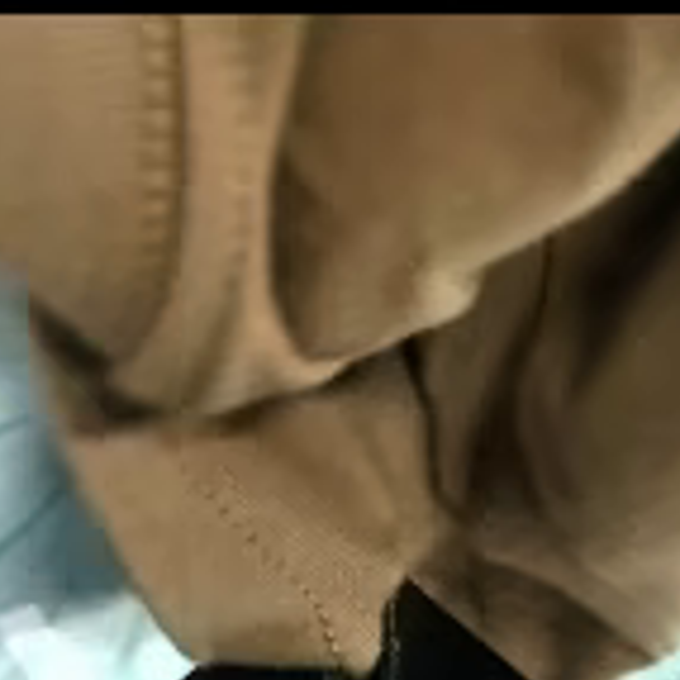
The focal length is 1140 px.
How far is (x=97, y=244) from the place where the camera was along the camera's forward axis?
10.7 centimetres

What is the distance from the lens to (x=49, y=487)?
132 millimetres

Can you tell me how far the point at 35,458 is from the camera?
12.9cm

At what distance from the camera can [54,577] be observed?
0.458ft

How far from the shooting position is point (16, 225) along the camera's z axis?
0.340ft

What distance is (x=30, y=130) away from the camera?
99 millimetres

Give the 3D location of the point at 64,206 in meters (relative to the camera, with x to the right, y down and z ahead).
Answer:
(-0.025, -0.012, 0.104)

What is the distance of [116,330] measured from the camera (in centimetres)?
11.3

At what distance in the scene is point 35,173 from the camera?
0.101m

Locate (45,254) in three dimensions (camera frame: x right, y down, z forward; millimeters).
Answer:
(-27, -8, 106)

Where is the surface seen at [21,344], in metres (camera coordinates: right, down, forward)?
(-0.033, 0.001, 0.120)

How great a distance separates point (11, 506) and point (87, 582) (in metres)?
0.020

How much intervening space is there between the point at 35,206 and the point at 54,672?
72 millimetres

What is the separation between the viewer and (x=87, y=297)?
0.361 feet

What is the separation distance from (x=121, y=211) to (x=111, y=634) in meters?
0.070
